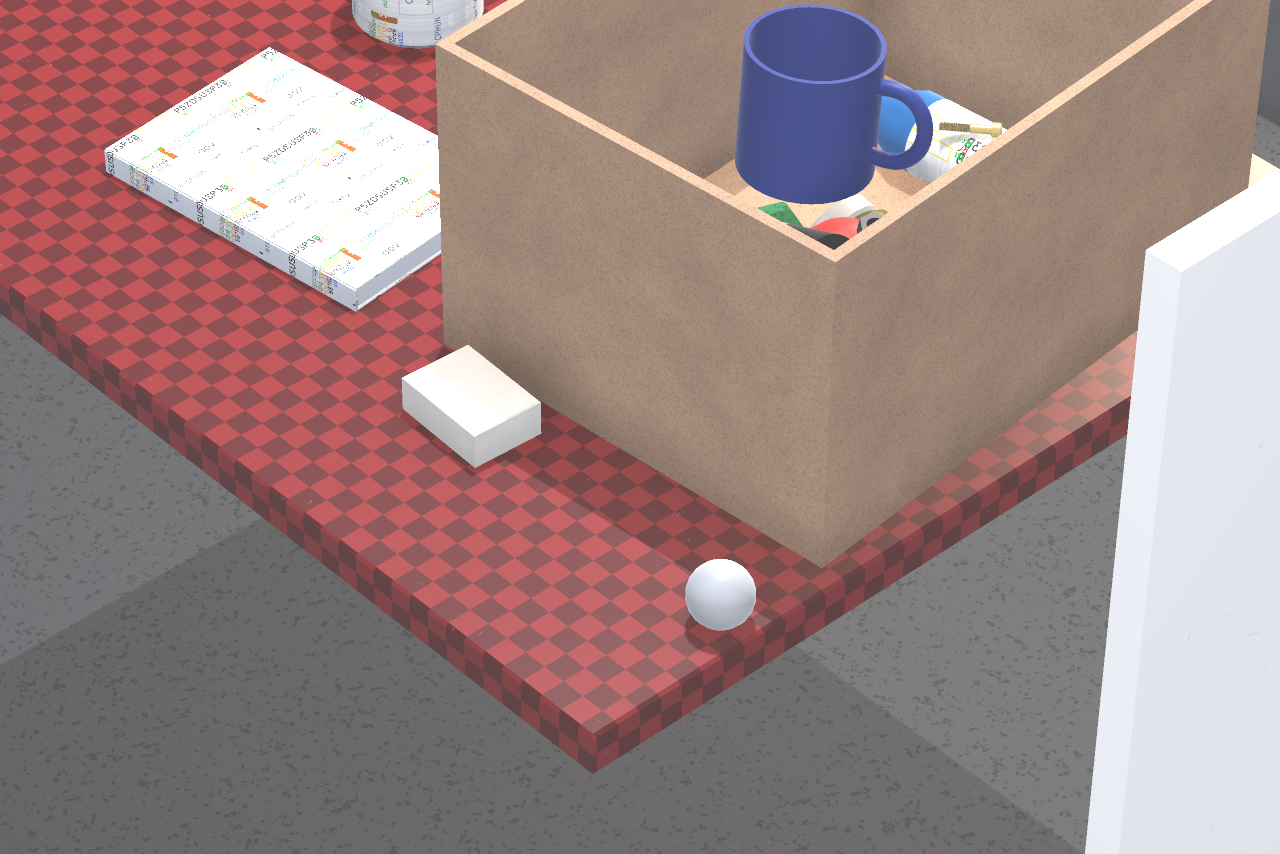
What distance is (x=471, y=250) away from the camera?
2.585 m

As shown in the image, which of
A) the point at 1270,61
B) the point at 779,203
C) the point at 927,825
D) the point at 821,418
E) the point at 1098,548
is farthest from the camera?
the point at 1270,61

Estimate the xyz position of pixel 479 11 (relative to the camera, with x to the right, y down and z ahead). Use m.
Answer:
(-0.106, -0.274, 2.899)

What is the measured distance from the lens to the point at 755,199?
9.054 ft

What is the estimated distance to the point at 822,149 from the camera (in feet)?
8.462

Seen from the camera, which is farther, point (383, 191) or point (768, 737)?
point (768, 737)

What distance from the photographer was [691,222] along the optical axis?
2427mm

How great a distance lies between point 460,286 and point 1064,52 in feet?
1.377

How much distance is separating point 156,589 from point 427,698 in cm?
25.7

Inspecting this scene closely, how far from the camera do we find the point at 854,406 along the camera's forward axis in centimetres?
244.3

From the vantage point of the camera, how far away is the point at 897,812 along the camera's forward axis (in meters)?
3.360

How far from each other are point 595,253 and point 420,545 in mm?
195

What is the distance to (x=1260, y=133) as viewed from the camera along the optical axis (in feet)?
13.247

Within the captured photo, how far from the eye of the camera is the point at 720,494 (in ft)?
8.304

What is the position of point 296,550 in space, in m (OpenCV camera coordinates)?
(-0.280, 0.101, 3.587)

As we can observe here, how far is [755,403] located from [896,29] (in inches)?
17.82

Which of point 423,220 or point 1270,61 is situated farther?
point 1270,61
